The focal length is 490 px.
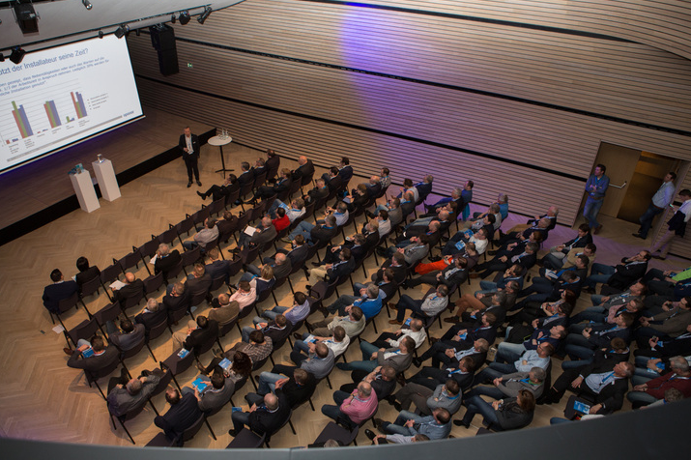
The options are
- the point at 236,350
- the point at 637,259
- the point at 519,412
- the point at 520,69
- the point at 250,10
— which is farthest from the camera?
the point at 250,10

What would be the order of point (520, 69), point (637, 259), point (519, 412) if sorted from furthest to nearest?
point (520, 69), point (637, 259), point (519, 412)

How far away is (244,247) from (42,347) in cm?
351

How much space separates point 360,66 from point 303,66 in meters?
1.44

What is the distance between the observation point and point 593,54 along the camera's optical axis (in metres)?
8.69

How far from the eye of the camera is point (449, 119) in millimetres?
10575

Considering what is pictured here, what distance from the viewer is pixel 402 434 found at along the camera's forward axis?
5.56 meters

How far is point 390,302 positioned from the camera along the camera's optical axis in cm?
823

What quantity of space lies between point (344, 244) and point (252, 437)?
150 inches

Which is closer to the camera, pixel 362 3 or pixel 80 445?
pixel 80 445

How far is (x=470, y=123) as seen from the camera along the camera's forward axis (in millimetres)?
10403

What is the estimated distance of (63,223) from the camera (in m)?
10.2

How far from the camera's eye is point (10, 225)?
377 inches

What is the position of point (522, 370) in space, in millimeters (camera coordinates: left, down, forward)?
(-2210, 1758, 6184)

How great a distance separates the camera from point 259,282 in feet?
24.8

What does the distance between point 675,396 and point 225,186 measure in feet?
26.9

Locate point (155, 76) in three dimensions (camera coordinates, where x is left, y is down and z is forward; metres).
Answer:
(5.40, -4.35, 14.04)

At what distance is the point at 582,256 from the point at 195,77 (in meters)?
10.5

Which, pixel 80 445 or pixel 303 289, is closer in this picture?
pixel 80 445

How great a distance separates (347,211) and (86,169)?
6.27 meters

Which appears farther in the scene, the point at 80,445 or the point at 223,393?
the point at 223,393

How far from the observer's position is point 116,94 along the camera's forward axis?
11373 mm

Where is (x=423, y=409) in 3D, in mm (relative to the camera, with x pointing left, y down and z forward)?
(-941, 2156, 5948)
